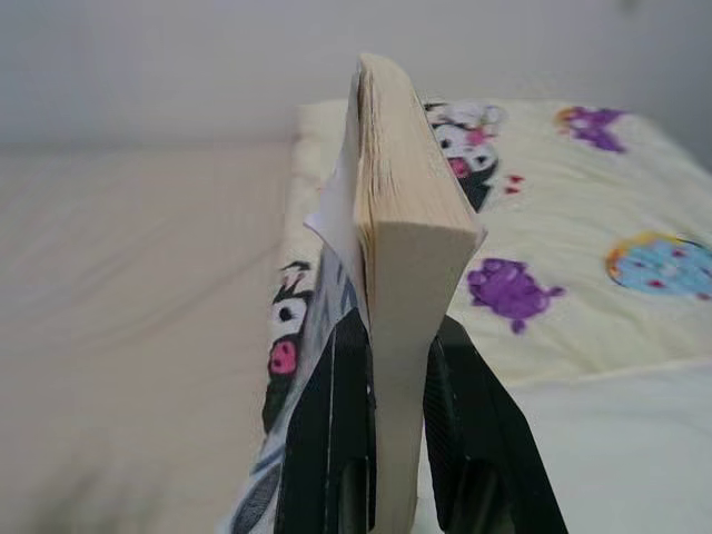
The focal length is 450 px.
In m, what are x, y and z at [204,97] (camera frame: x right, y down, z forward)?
(-0.291, -0.316, 0.861)

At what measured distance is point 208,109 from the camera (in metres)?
0.876

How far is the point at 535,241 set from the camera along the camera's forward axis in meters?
0.607

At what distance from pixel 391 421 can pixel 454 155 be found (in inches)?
28.14

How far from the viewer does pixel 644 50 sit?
850 mm

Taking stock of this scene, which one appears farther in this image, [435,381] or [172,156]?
[172,156]

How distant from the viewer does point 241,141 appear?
35.78 inches

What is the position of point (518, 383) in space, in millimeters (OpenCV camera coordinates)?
(167, 124, 460)

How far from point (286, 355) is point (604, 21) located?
82.7 centimetres

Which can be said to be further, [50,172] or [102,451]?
[50,172]

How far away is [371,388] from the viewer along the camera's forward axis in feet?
0.241

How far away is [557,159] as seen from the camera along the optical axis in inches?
28.66

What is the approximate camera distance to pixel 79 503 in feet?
1.430

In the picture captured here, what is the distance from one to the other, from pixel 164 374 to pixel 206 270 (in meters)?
0.180

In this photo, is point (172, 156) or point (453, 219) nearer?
point (453, 219)

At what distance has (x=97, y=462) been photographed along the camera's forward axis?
465 millimetres

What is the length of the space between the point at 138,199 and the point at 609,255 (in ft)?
2.491

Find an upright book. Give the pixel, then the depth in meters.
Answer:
(407,256), 0.073 meters
